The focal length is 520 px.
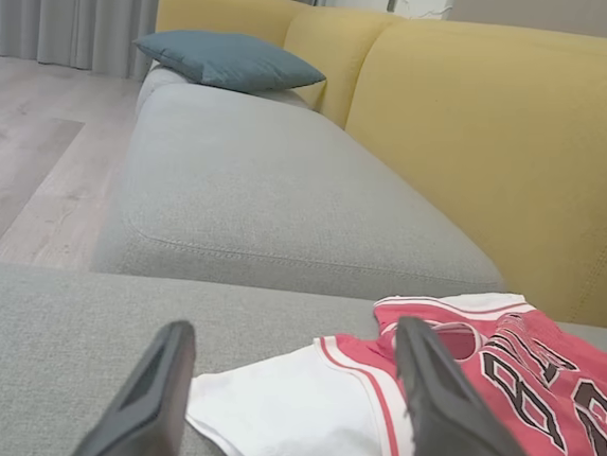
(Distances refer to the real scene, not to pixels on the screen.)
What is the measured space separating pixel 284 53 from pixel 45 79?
1.737 metres

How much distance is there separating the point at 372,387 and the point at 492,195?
67.4cm

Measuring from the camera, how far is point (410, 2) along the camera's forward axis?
84.08 inches

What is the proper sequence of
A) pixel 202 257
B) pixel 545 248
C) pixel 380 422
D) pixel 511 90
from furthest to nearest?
pixel 511 90, pixel 545 248, pixel 202 257, pixel 380 422

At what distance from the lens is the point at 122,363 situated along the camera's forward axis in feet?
0.995

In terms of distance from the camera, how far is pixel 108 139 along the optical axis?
2.098 metres

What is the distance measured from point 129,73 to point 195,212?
3.226 m

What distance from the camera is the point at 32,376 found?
0.278 meters

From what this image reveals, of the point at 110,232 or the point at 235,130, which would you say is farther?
the point at 235,130

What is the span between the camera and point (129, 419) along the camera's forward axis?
7.6 cm

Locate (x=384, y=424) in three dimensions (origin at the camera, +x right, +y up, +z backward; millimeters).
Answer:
(41, -100, -254)

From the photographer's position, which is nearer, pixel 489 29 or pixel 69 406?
pixel 69 406

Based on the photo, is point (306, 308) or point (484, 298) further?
point (484, 298)

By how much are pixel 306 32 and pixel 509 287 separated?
1799 millimetres

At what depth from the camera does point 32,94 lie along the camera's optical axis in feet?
8.230

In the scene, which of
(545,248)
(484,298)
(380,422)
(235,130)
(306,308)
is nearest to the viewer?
(380,422)

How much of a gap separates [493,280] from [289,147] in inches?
17.99

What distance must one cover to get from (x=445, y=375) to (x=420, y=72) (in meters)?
1.244

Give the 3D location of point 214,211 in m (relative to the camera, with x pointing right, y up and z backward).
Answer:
(-0.111, 0.019, -0.649)

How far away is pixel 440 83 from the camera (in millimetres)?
1141

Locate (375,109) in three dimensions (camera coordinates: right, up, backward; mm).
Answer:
(194, 316, -1453)

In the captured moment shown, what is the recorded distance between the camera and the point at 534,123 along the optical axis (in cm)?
82.1

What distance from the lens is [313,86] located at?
1.998m
